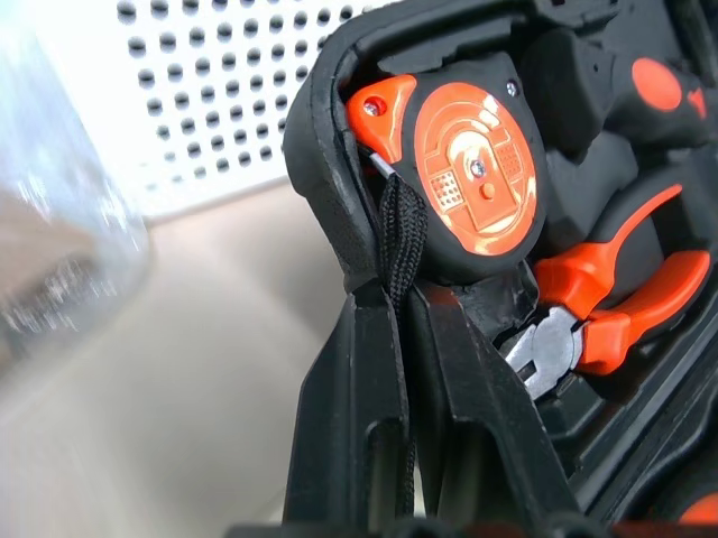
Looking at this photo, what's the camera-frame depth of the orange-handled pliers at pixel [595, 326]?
Roughly 0.142 metres
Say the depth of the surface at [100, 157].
Roughly 0.222 metres
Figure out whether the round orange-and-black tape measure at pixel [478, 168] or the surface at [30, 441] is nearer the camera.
The round orange-and-black tape measure at pixel [478, 168]
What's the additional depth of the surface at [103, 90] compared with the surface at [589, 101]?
Roughly 0.081 metres
